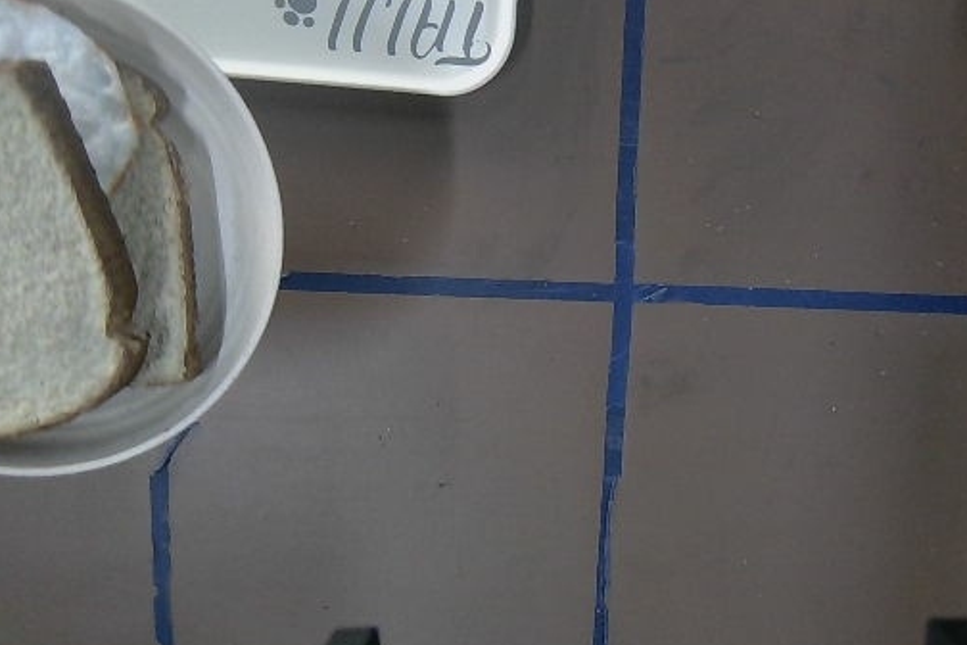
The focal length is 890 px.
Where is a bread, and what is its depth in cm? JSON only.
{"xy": [50, 290], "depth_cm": 32.0}
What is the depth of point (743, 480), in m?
0.488
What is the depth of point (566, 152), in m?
0.456
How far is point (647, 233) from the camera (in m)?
0.464
